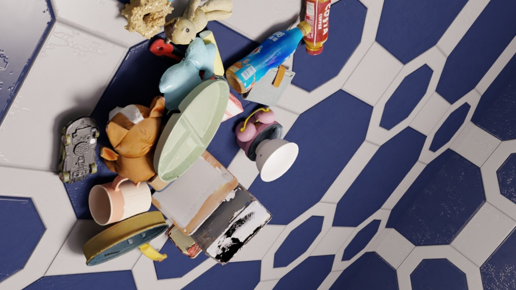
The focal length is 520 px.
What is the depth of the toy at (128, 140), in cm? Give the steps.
Endpoints: (158, 96), (147, 182)
Physical size: about 16.3 cm
Size in pixels = sqrt((158 - 147)^2 + (182 - 96)^2) = 87 px
Depth = focal length * physical size / size in pixels = 520 * 16.3 / 87 = 97.4 cm
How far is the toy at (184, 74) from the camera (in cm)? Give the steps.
Endpoints: (216, 46), (164, 104)
Physical size: about 14.6 cm
Size in pixels = sqrt((216 - 164)^2 + (104 - 46)^2) = 78 px
Depth = focal length * physical size / size in pixels = 520 * 14.6 / 78 = 97.3 cm
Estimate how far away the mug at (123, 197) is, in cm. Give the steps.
Endpoints: (89, 209), (149, 187)
Physical size: about 13.3 cm
Size in pixels = sqrt((149 - 89)^2 + (209 - 187)^2) = 64 px
Depth = focal length * physical size / size in pixels = 520 * 13.3 / 64 = 108.1 cm
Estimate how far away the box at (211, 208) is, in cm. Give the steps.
Endpoints: (156, 189), (228, 261)
Physical size: about 23.9 cm
Size in pixels = sqrt((228 - 156)^2 + (261 - 189)^2) = 102 px
Depth = focal length * physical size / size in pixels = 520 * 23.9 / 102 = 121.8 cm
